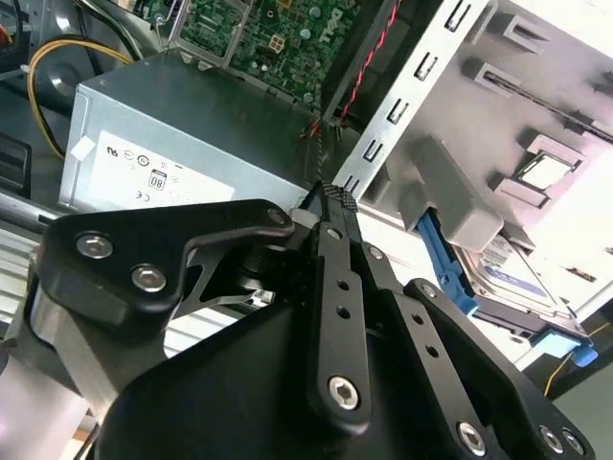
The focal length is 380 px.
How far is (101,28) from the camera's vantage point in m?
0.311

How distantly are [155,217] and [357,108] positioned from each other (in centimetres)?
13.2

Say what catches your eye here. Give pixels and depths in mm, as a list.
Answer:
- perforated metal side wall [402, 115]: 177 mm

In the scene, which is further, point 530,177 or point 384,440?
point 530,177

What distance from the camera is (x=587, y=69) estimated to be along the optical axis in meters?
0.314

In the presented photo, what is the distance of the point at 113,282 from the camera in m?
0.067

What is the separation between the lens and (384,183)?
1.119ft

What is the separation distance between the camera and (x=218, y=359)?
67 mm

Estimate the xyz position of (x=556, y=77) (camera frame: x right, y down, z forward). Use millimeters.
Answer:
(213, -128, 318)

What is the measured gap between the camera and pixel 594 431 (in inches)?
63.89

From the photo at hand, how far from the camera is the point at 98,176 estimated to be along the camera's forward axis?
0.218 m

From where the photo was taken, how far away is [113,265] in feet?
0.230

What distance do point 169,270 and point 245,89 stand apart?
0.863ft

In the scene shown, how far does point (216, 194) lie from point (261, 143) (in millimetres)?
45

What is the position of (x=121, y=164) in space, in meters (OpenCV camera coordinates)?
(-0.103, -0.036, 0.213)

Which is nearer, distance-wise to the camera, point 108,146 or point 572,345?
point 108,146

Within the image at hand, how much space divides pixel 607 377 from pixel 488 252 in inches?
73.62

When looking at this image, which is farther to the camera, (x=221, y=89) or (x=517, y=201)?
(x=517, y=201)
